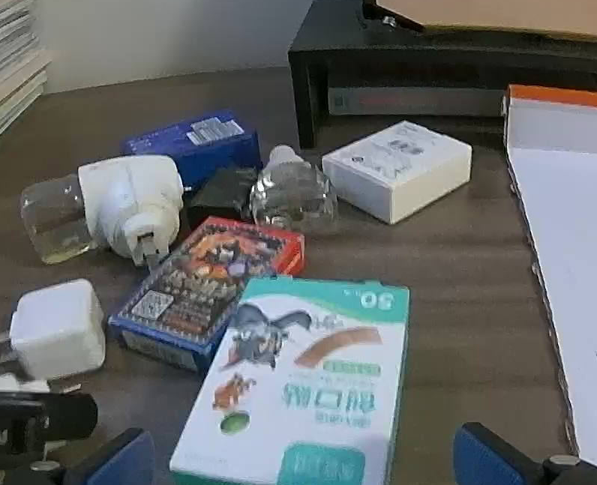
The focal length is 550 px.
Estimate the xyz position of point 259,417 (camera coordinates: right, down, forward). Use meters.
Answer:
(-0.013, 0.057, 0.176)

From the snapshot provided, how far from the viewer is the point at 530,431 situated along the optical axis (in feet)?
0.65

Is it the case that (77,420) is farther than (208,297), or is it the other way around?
(208,297)

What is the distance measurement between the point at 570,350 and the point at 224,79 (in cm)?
45.7

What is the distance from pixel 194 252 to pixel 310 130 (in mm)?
162

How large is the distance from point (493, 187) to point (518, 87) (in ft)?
0.26

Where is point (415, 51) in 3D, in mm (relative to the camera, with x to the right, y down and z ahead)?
(78, -131, 358)

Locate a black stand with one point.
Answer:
[450,74]

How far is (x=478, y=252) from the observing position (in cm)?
29.5

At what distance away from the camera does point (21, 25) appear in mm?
553

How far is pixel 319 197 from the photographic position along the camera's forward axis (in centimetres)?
31.2

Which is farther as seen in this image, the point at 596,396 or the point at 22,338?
the point at 22,338

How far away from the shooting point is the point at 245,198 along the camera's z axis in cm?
32.5

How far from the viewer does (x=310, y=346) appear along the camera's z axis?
0.20 m

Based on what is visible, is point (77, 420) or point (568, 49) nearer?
point (77, 420)

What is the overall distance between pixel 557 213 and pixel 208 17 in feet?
1.40

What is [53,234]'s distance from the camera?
1.000 ft

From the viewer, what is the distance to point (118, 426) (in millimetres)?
218
